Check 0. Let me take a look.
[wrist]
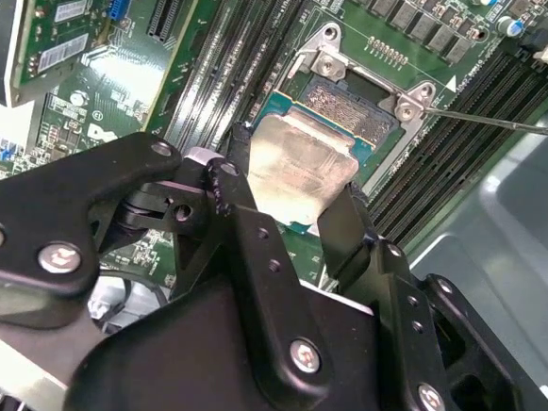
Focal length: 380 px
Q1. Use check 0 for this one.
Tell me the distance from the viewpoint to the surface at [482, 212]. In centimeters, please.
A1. 20.7cm

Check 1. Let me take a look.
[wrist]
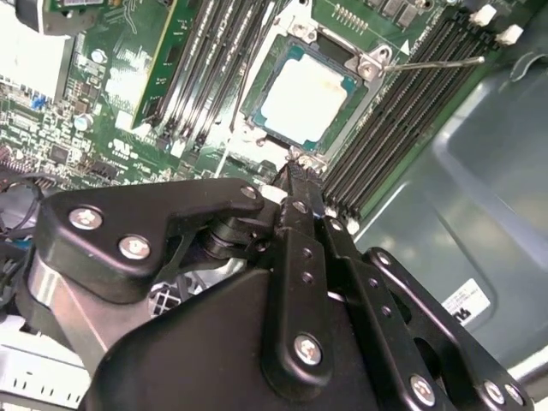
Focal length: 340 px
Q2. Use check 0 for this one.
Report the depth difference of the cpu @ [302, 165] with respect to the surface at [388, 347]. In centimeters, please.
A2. 6.4cm

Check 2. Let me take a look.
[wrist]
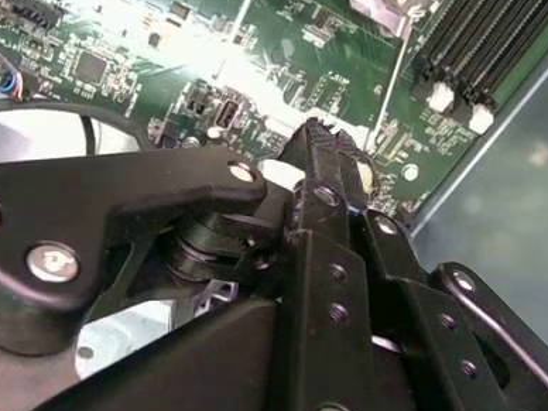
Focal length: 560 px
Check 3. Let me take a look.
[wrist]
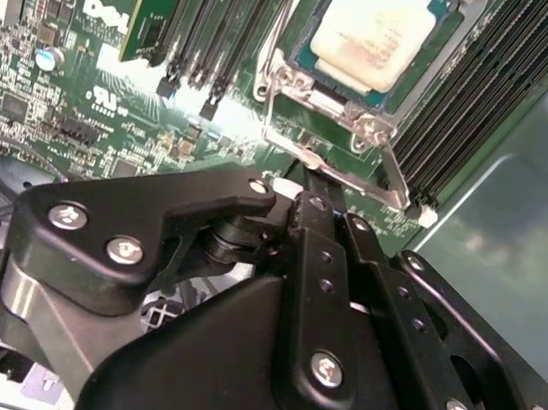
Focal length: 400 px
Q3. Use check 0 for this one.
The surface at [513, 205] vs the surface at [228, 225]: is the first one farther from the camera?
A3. yes

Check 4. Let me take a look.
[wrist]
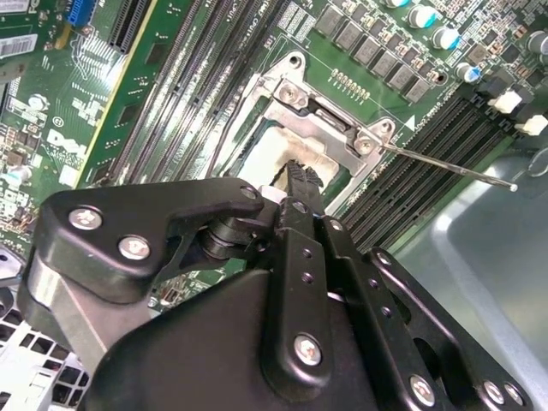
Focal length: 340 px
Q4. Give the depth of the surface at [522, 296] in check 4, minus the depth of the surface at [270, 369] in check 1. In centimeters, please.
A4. 8.3cm

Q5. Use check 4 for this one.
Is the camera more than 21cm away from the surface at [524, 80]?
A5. no

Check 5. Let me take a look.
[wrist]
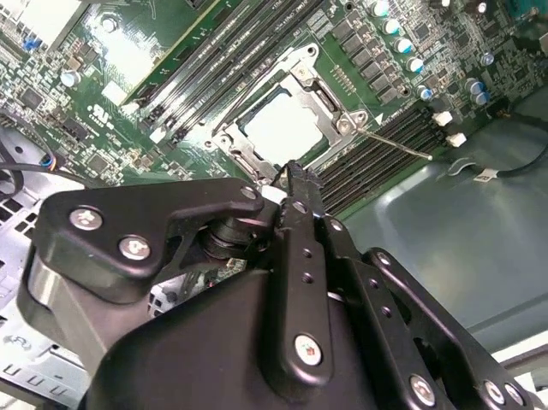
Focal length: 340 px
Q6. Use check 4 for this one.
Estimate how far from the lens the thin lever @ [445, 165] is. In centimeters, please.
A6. 17.4cm

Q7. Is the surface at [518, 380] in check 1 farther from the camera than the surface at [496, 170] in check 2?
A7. no

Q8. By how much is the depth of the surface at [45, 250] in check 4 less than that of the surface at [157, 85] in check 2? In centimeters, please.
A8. 17.2cm

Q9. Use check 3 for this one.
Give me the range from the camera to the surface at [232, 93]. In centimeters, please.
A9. 18.8cm

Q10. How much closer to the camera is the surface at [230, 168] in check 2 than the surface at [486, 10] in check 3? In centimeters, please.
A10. 4.9cm

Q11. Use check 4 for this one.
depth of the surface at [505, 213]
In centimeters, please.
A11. 16.8cm

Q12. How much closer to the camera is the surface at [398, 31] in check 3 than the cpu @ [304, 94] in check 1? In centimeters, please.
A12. 4.1cm

